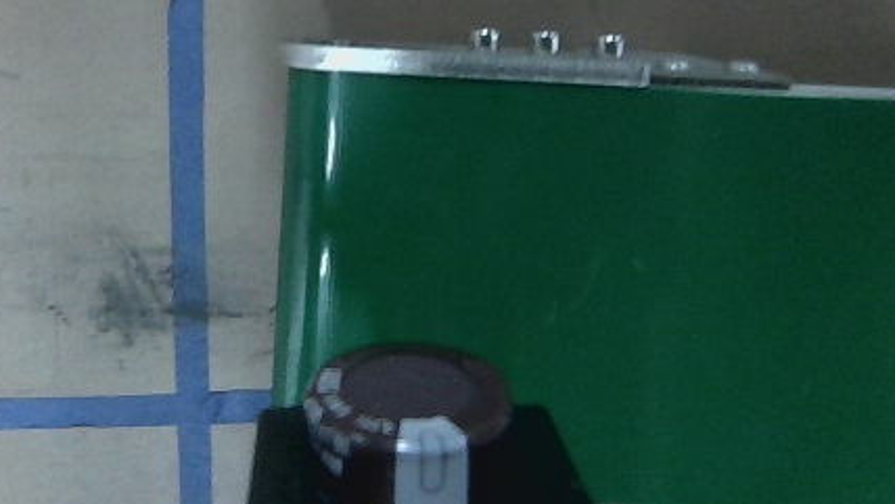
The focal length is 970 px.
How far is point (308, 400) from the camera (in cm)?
14.1
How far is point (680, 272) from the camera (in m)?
0.222
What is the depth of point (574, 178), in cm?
21.9
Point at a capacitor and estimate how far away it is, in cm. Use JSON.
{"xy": [410, 419], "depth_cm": 13.5}
